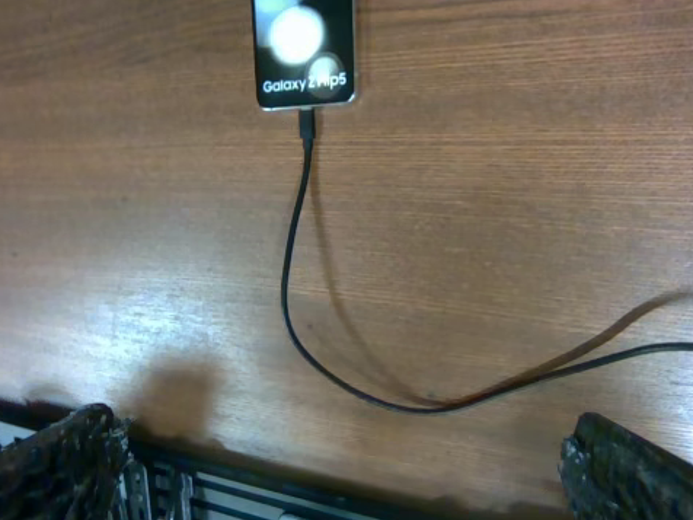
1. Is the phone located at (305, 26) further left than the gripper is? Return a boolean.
True
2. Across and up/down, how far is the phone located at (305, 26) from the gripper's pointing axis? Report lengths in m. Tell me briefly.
Move 0.029 metres to the left and 0.081 metres up.
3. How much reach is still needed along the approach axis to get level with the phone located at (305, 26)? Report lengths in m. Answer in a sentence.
In the pointing direction, the distance still to close between the jaws and the phone located at (305, 26) is 0.258 metres.
